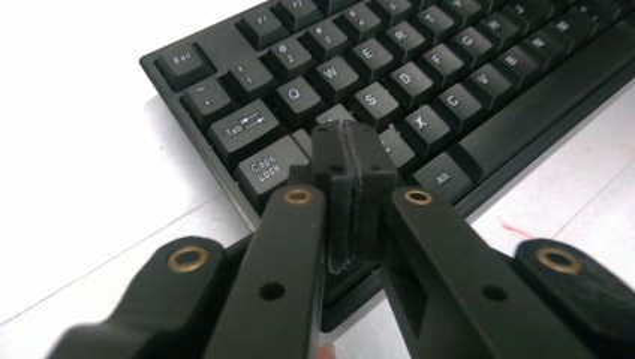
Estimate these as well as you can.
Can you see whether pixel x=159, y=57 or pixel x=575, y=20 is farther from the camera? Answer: Pixel x=575, y=20.
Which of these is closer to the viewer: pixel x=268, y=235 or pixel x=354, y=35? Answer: Pixel x=268, y=235.
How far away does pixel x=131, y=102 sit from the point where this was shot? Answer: 14.1 cm.
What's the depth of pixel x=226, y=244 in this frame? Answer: 11.8 cm.
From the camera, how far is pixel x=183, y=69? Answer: 12.6 cm.
